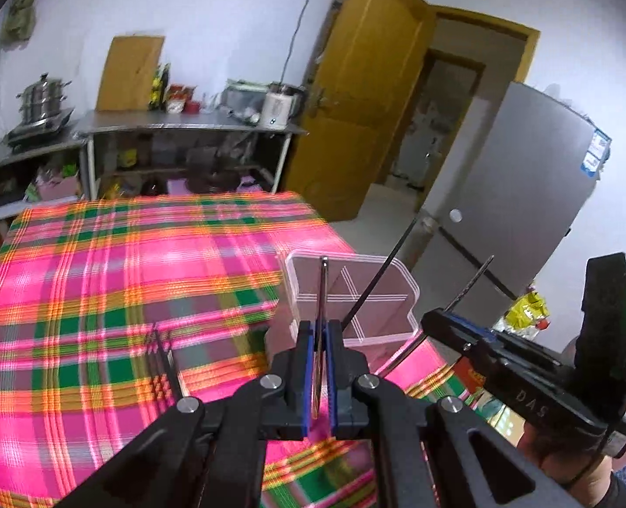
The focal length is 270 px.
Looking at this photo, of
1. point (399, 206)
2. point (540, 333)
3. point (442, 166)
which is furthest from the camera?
point (399, 206)

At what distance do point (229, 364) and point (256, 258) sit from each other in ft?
0.688

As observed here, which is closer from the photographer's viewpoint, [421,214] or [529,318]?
[529,318]

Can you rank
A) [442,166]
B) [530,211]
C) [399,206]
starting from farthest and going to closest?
[399,206]
[442,166]
[530,211]

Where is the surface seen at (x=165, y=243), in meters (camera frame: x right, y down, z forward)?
(-0.256, -0.020, 0.419)

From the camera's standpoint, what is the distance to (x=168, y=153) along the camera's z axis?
50.54 inches

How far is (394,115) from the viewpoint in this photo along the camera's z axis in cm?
175.6

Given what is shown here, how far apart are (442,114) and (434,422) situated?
398.1 centimetres

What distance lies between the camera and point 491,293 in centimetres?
93.1

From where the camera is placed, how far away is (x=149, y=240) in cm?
41.3

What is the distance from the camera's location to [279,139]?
1.441 metres

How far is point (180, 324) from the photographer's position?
31.5 centimetres

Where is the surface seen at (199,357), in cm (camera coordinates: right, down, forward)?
(-13.9, 12.5, 29.0)

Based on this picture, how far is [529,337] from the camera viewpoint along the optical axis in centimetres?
92.5

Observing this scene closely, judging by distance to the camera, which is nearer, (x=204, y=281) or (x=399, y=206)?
(x=204, y=281)

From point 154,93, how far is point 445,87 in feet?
10.544

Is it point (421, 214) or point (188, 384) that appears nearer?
point (188, 384)

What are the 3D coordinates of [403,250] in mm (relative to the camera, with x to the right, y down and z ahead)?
(752, -30, 2145)

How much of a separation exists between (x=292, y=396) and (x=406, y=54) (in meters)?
2.039

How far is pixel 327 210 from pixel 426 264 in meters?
1.011

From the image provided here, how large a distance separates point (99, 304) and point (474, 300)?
1232 millimetres

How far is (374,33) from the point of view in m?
1.180

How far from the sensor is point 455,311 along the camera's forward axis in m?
1.080
